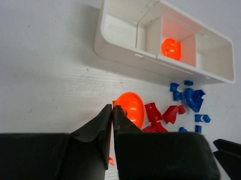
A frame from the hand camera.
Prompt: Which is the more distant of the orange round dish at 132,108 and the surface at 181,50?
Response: surface at 181,50

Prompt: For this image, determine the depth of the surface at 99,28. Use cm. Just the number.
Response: 18.2

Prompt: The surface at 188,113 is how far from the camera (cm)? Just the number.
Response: 30.5

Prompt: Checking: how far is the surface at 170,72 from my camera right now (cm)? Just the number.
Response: 26.4

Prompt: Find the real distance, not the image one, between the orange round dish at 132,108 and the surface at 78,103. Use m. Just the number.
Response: 0.087

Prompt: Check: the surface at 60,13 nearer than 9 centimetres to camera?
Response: no

